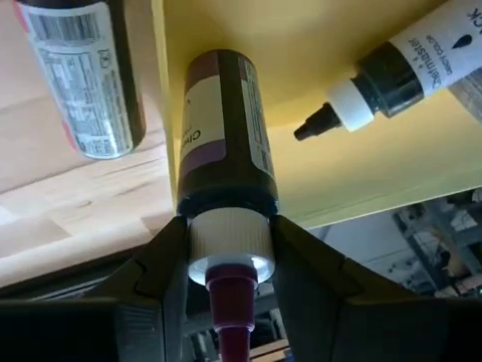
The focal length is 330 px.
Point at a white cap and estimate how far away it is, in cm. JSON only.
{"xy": [349, 105], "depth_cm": 14.4}
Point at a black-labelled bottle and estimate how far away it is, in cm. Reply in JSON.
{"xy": [472, 29], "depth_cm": 13.5}
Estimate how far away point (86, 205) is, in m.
0.223
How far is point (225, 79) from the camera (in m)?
0.130
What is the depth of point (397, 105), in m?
0.143
